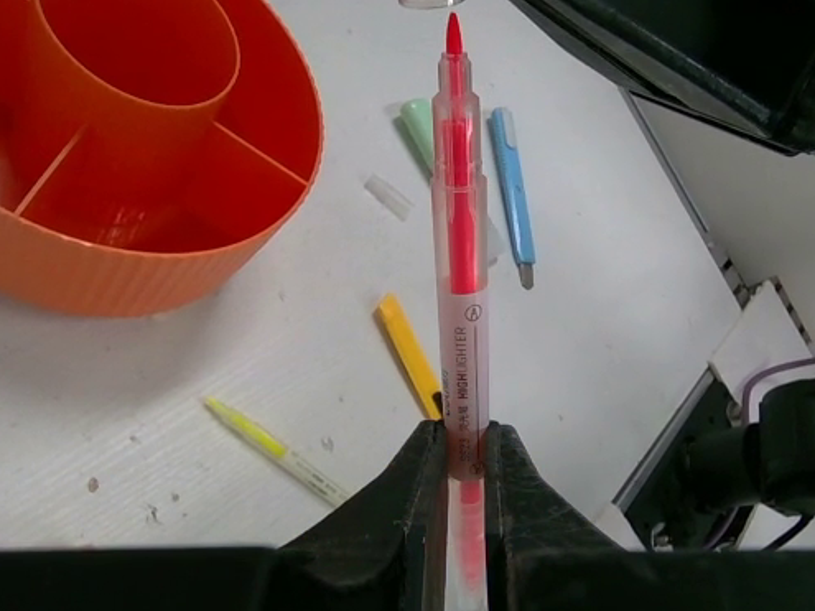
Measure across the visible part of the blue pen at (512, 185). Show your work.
Physical size ≈ 14.2 cm
Endpoints: (499, 109), (530, 289)
Apparent size = √((530 - 499)² + (289 - 109)²) = 183 px
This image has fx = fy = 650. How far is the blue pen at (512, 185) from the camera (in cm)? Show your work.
Depth = focal length · physical size / apparent size = 650 · 14.2 / 183 = 50.4 cm
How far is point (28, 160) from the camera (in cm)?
25.3
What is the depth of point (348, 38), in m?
0.428
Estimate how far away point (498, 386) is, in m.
0.431
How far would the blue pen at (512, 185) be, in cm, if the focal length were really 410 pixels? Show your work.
Depth = focal length · physical size / apparent size = 410 · 14.2 / 183 = 31.8 cm
